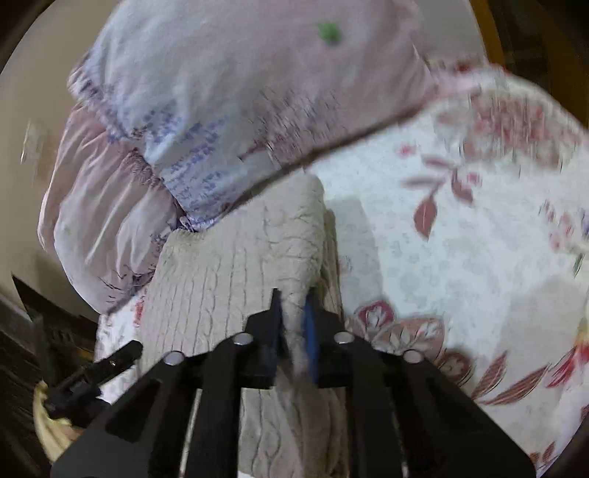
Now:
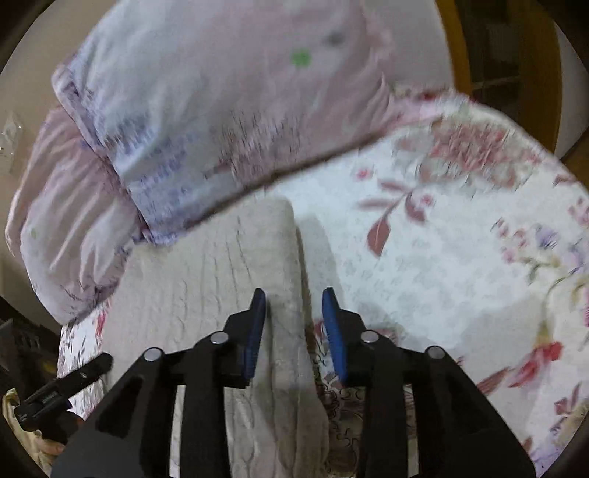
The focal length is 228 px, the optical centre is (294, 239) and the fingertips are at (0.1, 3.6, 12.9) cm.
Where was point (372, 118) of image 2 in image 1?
[409, 91]
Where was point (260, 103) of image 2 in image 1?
[291, 80]
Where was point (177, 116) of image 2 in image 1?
[205, 101]
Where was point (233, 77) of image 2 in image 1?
[259, 56]
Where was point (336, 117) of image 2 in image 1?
[372, 90]
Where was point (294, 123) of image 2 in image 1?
[329, 99]
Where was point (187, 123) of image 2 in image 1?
[217, 107]
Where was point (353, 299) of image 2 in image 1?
[400, 285]
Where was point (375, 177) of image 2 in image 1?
[419, 153]
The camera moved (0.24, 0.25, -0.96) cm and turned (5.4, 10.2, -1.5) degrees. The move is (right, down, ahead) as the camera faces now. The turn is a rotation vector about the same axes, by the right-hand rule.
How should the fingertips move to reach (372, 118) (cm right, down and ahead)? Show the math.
In image 1: (409, 91)
Lens distortion: too large to triangulate
Depth: about 23.9 cm
Right of the camera: about 9.6 cm
Down from the camera: about -14.9 cm
From the fingertips = (right, down, depth) - fingertips = (9.6, -14.9, 23.9) - (0.1, 3.6, 12.9) = (9.5, -18.5, 11.0) cm
Between the fingers? no
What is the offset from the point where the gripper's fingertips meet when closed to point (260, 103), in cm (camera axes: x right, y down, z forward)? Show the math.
In image 1: (291, 80)
Lens distortion: too large to triangulate
Depth: about 20.6 cm
Right of the camera: about -3.5 cm
Down from the camera: about -14.3 cm
From the fingertips = (right, down, depth) - fingertips = (-3.5, -14.3, 20.6) - (0.1, 3.6, 12.9) = (-3.6, -17.9, 7.7) cm
Between the fingers? no
